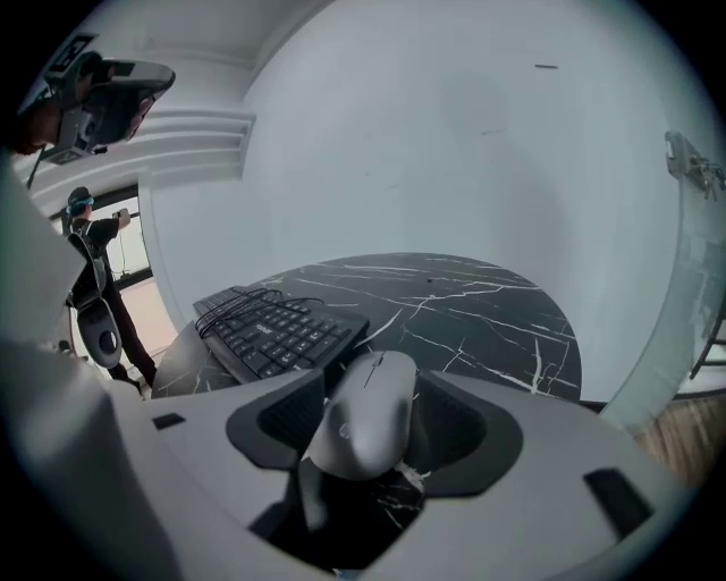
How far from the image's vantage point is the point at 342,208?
834 millimetres

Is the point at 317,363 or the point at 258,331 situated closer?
the point at 317,363

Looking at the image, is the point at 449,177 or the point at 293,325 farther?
the point at 449,177

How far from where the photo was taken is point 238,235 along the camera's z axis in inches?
59.61

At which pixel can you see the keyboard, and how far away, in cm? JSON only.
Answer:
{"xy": [272, 330], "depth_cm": 19.3}

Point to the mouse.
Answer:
[369, 410]

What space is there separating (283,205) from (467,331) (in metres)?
1.343

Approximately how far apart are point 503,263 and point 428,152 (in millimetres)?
486

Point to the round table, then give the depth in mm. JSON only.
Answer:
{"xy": [487, 313], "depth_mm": 216}

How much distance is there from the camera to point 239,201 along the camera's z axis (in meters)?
1.440

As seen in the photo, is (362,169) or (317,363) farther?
(362,169)

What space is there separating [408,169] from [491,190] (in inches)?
12.38

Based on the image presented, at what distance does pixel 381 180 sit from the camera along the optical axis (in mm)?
665

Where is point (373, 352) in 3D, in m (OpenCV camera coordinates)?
(0.008, 0.068, 0.176)

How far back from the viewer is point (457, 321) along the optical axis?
0.211 meters

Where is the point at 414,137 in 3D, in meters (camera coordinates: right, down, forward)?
(0.184, -0.569, 0.517)

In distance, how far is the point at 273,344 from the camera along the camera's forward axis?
0.543 feet

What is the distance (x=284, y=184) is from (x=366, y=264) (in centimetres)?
96.5

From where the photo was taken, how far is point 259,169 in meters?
1.139

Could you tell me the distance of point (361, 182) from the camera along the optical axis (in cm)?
71.9
